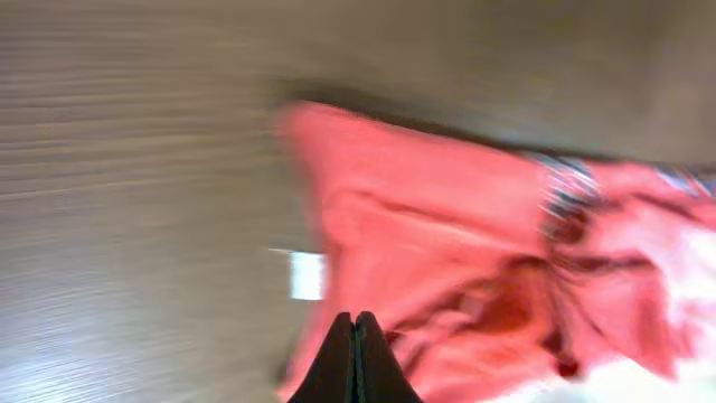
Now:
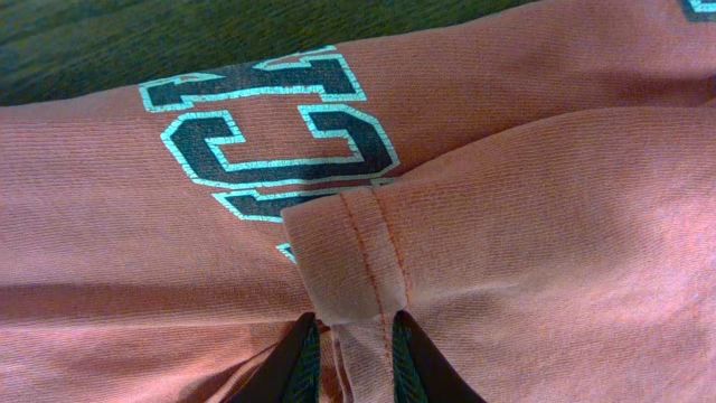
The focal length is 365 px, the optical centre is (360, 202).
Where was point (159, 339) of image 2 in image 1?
[481, 252]
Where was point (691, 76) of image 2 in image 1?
[658, 200]
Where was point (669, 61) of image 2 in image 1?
[654, 193]
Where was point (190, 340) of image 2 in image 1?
[491, 255]
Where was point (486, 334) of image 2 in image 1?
[591, 275]
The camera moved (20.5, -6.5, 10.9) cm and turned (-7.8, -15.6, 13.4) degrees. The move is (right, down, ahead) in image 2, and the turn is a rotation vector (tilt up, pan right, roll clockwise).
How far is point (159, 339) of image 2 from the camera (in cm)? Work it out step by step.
In image 1: (481, 252)
Lens distortion: small
Without the rotation = (481, 252) rotated by (7.8, 15.6, -13.4) degrees = (608, 160)
Disparity in x = 608 - 159 = 449 px
Pixels from centre = 608 - 360 = 248 px
Depth = (focal length * move right - pixels from centre * move ahead) / disparity = (365 * 20.5 - 248 * 10.9) / 449 = (7482.5 - 2703.2) / 449 = 4779.3 / 449 = 10.6 cm
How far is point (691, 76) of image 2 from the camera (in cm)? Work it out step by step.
In image 1: (658, 200)
Lens distortion: small
Without the rotation = (658, 200) rotated by (7.8, 15.6, -13.4) degrees = (871, 30)
Disparity in x = 871 - 691 = 180 px
Pixels from centre = 871 - 360 = 511 px
Depth = (focal length * move right - pixels from centre * move ahead) / disparity = (365 * 20.5 - 511 * 10.9) / 180 = (7482.5 - 5569.9) / 180 = 1912.6 / 180 = 10.6 cm
